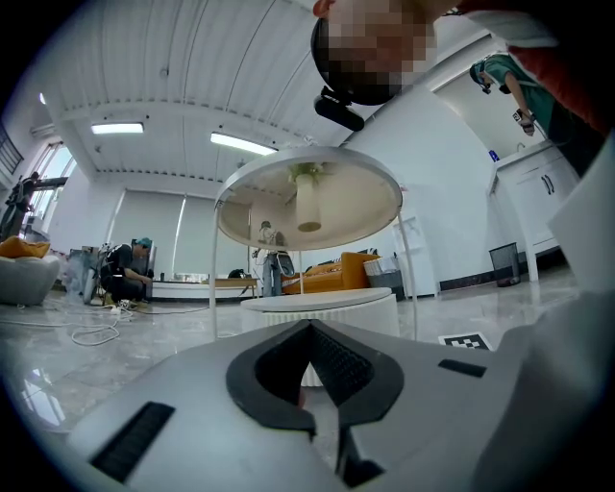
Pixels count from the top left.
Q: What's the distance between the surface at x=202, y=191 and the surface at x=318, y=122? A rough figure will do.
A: ~3.0 m
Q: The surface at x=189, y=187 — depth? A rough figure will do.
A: ~2.8 m
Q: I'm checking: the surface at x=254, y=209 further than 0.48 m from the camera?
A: no
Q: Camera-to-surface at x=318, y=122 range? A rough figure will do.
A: ~2.1 m
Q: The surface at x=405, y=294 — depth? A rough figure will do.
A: ~1.2 m
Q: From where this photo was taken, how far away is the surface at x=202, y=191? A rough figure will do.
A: ~2.9 m
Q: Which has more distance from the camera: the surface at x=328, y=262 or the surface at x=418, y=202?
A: the surface at x=328, y=262
